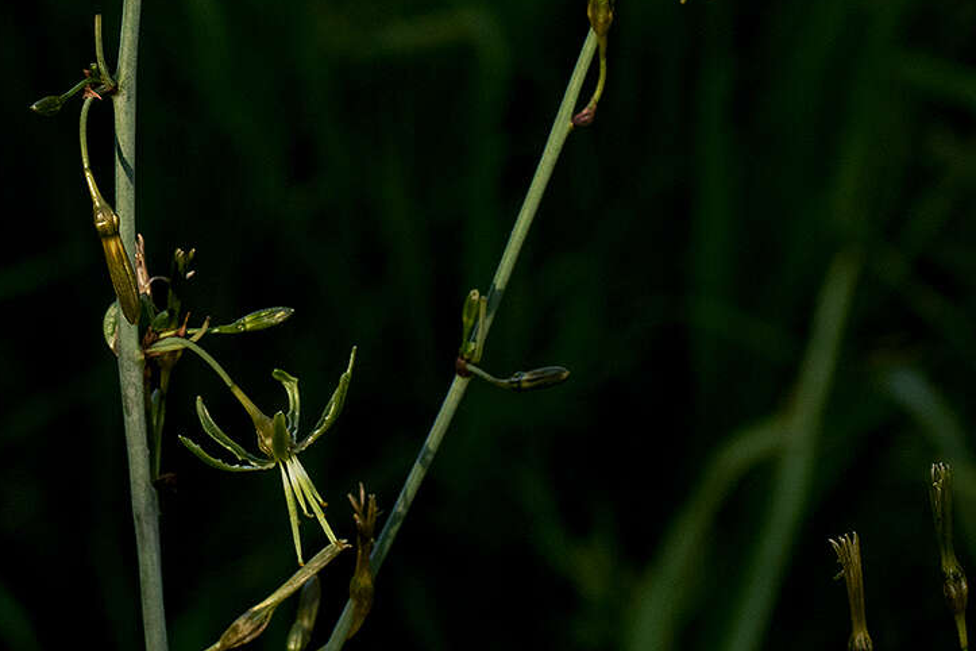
| the wildflower seen at column 277, row 445 camera depth | 20 cm |
| the flower bud seen at column 303, row 623 observed depth | 21 cm |
| the green seed pod seen at column 116, row 259 distance to camera | 19 cm |
| measured distance the flower bud seen at column 303, row 623 to the green seed pod seen at column 116, row 259 | 4 cm |
